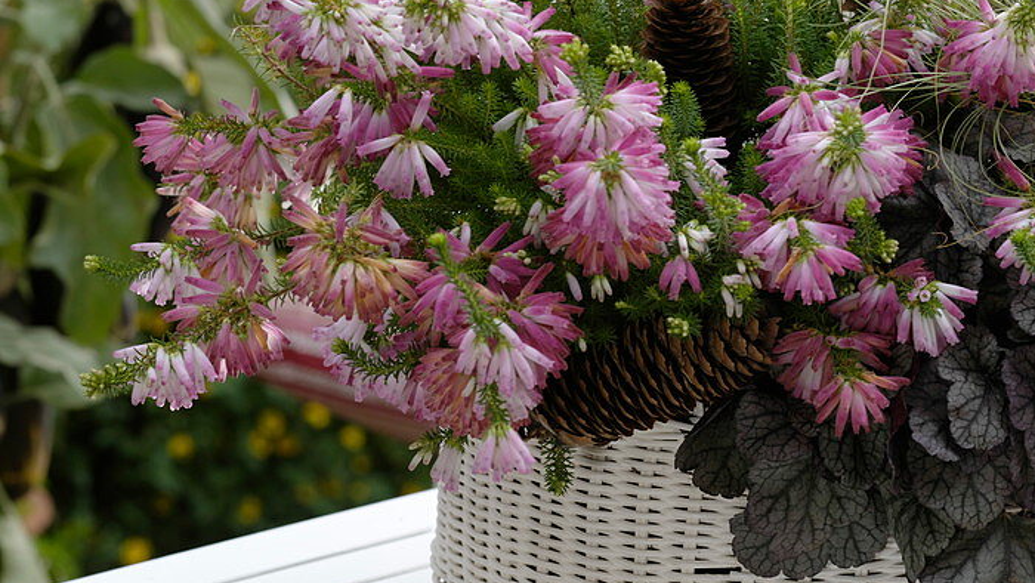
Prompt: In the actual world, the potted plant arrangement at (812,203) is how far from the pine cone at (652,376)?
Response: 0.3 feet

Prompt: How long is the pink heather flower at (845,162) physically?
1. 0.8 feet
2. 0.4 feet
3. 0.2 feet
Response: 3

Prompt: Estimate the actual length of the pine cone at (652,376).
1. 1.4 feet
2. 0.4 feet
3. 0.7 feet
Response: 2

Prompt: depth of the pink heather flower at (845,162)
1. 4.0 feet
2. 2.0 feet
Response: 1

